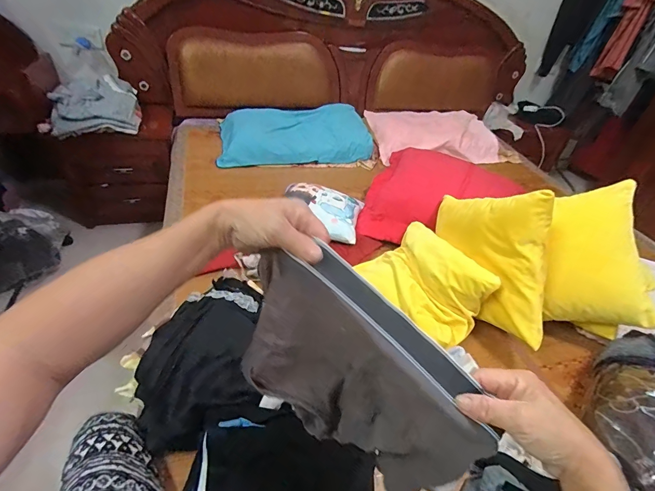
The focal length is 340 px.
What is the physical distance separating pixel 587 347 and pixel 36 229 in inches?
73.48

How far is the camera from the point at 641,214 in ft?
6.404

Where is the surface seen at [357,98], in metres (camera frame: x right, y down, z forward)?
(0.158, -0.771, 1.802)

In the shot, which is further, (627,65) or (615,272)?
(627,65)

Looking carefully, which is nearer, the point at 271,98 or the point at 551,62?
the point at 271,98

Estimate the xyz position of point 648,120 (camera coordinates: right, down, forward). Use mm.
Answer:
(1892, -740, 2031)

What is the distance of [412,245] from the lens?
3.159ft

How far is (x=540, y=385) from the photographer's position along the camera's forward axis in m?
0.327

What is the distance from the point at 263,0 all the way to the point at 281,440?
188.4 centimetres

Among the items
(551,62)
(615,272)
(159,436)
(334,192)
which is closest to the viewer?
(159,436)

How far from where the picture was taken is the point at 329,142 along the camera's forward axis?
5.038 ft

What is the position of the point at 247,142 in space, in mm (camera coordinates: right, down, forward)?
(-342, -439, 1471)

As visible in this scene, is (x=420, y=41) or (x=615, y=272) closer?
(x=615, y=272)

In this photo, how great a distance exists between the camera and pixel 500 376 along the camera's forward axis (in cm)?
34.4

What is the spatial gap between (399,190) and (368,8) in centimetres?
103.7

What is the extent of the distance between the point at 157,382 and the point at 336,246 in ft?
1.932

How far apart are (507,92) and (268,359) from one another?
2260 mm

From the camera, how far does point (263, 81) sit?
1.699 m

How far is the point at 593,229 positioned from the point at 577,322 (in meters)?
0.241

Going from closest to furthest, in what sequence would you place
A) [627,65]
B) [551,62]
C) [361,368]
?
1. [361,368]
2. [627,65]
3. [551,62]

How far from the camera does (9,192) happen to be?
1364 millimetres

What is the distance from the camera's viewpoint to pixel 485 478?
597 millimetres

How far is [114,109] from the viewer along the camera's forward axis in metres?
1.406
